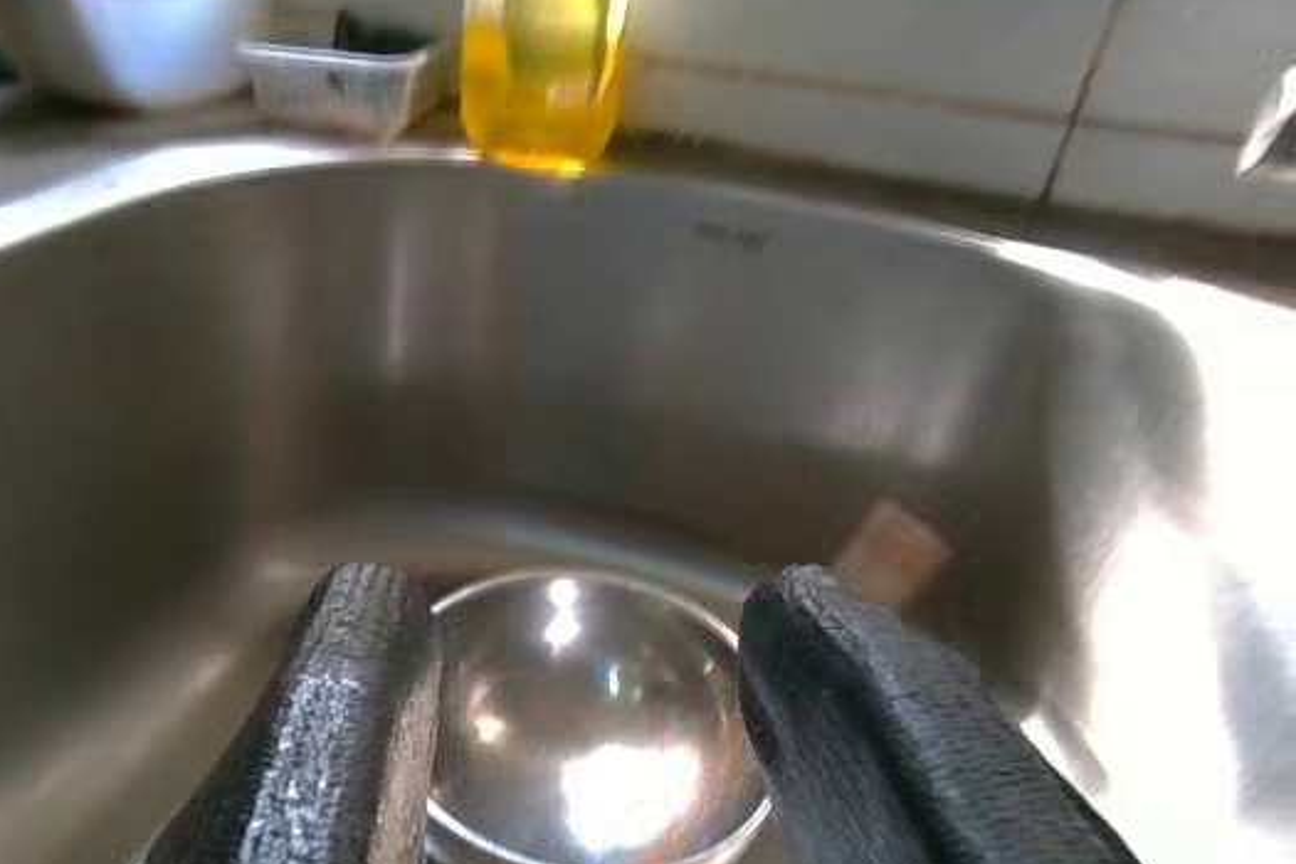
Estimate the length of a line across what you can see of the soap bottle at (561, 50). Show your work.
Actual size ~ 6.8 cm
Opposite edges: (462, 44), (622, 54)
Size in pixels = sqrt((622 - 462)**2 + (54 - 44)**2) = 160 px
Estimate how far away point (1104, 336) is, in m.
0.353
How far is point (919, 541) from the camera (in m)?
0.419
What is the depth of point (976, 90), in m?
0.405
